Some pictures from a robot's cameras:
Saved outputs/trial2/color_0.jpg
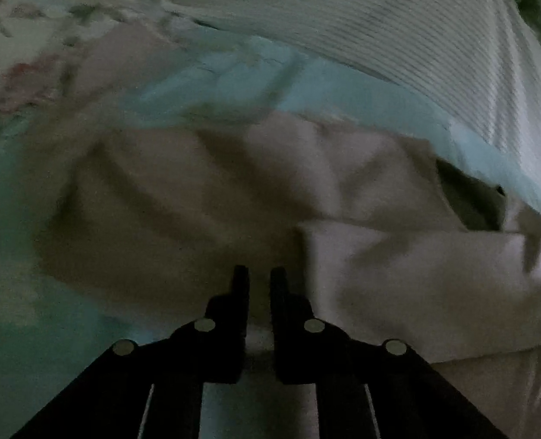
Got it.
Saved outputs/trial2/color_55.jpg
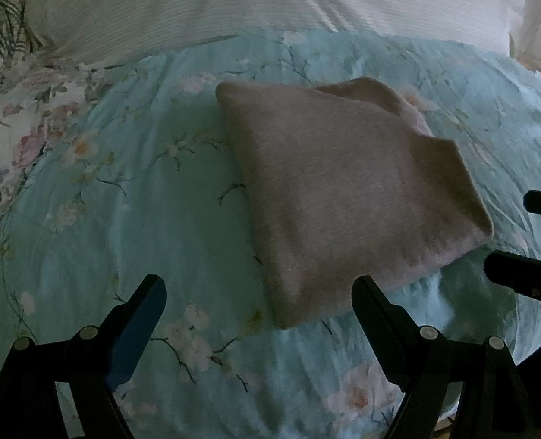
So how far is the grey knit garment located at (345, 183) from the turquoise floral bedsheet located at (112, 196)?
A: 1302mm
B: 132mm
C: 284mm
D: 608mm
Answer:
C
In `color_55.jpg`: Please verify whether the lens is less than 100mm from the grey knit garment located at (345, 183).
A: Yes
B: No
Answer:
B
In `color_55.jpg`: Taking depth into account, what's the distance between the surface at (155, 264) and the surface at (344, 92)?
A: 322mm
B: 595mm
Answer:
A
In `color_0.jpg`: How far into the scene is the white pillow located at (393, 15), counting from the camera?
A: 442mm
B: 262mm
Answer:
B
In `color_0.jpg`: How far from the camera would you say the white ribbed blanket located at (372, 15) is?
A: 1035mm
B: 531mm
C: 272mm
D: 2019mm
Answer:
C
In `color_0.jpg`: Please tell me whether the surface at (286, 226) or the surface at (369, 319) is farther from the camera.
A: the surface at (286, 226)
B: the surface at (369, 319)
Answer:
A
